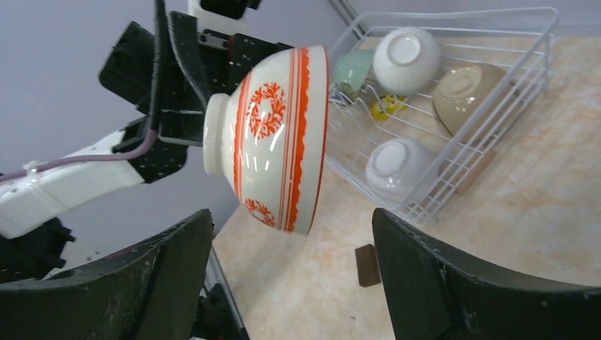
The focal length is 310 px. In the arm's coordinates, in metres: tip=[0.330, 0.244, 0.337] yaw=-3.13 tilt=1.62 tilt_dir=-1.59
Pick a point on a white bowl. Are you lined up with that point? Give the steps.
White bowl: pixel (407, 51)
Spot straight below the gripper: (292, 214)
Error right in the image: about 0.074 m
Error up in the image: about 0.399 m
Image right, in the arm's axes = (cos(yaw), sin(yaw)) = (cos(-3.13), sin(-3.13)) = (-1.000, -0.012)
Image up, in the arm's axes = (-sin(yaw), cos(yaw)) = (0.012, -1.000)
Move = error right * image right + error up * image up = 0.074 * (-1.000, -0.012) + 0.399 * (0.012, -1.000) = (-0.069, -0.400) m
New position = tip + move = (0.330, 0.244) + (-0.069, -0.400) = (0.261, -0.156) m
Distance to move = sqrt((-0.069)^2 + (-0.400)^2) = 0.406 m
Lined up (within 0.02 m)? 0.406 >= 0.02, so no
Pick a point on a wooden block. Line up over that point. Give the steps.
Wooden block: pixel (368, 270)
Spot straight below the gripper: (292, 214)
Error right in the image: about -0.118 m (measured in the arm's xy plane; from this camera angle, the point appears right of the landing spot)
Error up in the image: about 0.120 m (measured in the arm's xy plane; from this camera angle, the point appears below the landing spot)
Image right, in the arm's axes = (cos(yaw), sin(yaw)) = (cos(-3.13), sin(-3.13)) = (-1.000, -0.012)
Image up, in the arm's axes = (-sin(yaw), cos(yaw)) = (0.012, -1.000)
Move = error right * image right + error up * image up = -0.118 * (-1.000, -0.012) + 0.120 * (0.012, -1.000) = (0.119, -0.119) m
New position = tip + move = (0.330, 0.244) + (0.119, -0.119) = (0.449, 0.125) m
Distance to move = sqrt(0.119^2 + (-0.119)^2) = 0.168 m
Lined up to begin with (within 0.02 m)? 0.168 >= 0.02, so no
